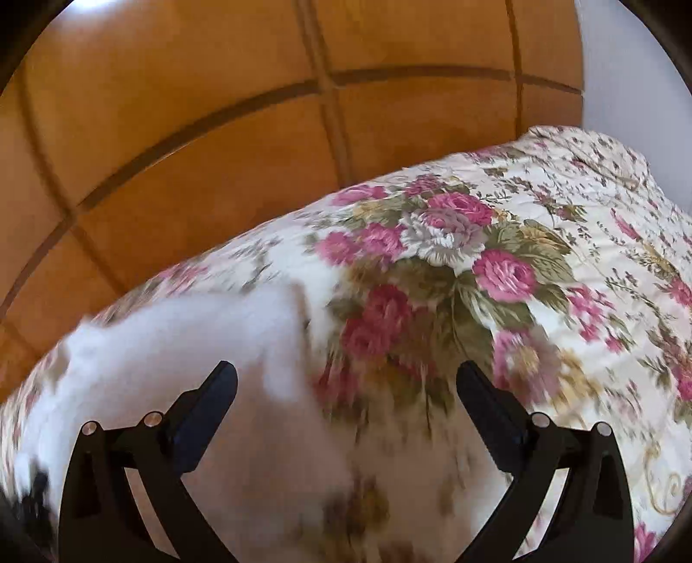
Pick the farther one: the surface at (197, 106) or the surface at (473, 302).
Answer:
the surface at (197, 106)
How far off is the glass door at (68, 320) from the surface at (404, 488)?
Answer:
not in frame
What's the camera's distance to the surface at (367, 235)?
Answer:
229 mm
